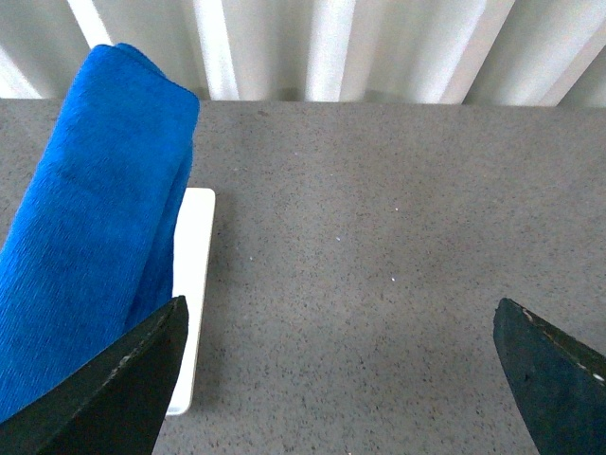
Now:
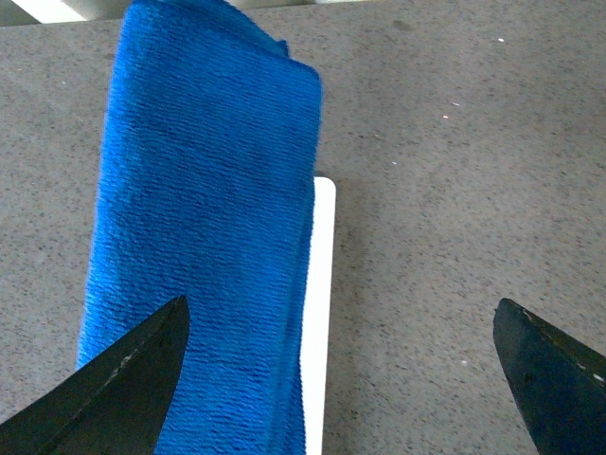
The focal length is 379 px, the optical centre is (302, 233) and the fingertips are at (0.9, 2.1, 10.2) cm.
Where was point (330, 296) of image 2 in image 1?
[208, 266]
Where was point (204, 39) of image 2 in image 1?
[133, 65]
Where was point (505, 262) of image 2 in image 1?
[329, 239]
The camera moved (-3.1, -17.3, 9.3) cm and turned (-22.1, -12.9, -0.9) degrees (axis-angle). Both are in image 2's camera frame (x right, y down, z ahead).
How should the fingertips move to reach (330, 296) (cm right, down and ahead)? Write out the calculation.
In image 1: (208, 266)
Lens distortion: small
Corrected for the turn = (208, 266) rotated by (22.1, 12.9, 0.9) degrees = (295, 116)
Disparity in y = 116 - 296 = -180 px
Pixels from centre = 116 - 233 = -117 px
Depth = (focal length · move down - pixels from centre · move ahead) / disparity = (379 · (-17.3) - (-117) · 9.3) / (-180) = (-6556.7 - (-1088.1)) / (-180) = -5468.6 / (-180) = 30.4 cm
Right of the camera = (x - centre x) · depth / focal length = (330 - 302) · 30.4 / 379 = 2.2 cm
Down from the camera = (y - centre y) · depth / focal length = (296 - 233) · 30.4 / 379 = 5.1 cm
From the fingertips = (right, down, depth) - fingertips = (2.2, 5.1, 30.4) - (0.9, 2.1, 10.2) = (1.3, 3.0, 20.2) cm
If I closed now, would that point be between the fingertips? no
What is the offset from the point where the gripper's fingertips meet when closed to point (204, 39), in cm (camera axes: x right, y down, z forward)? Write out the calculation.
In image 1: (133, 65)
Lens distortion: small
Corrected for the turn = (133, 65) rotated by (22.1, 12.9, 0.9) degrees = (199, -135)
Disparity in y = -135 - 39 = -174 px
Pixels from centre = -135 - 233 = -368 px
Depth = (focal length · move down - pixels from centre · move ahead) / disparity = (379 · (-17.3) - (-368) · 9.3) / (-174) = (-6556.7 - (-3422.4)) / (-174) = -3134.3 / (-174) = 18.0 cm
Right of the camera = (x - centre x) · depth / focal length = (204 - 302) · 18.0 / 379 = -4.7 cm
Down from the camera = (y - centre y) · depth / focal length = (39 - 233) · 18.0 / 379 = -9.2 cm
From the fingertips = (right, down, depth) - fingertips = (-4.7, -9.2, 18.0) - (0.9, 2.1, 10.2) = (-5.6, -11.3, 7.8) cm
If I closed now, would that point be between the fingertips? no
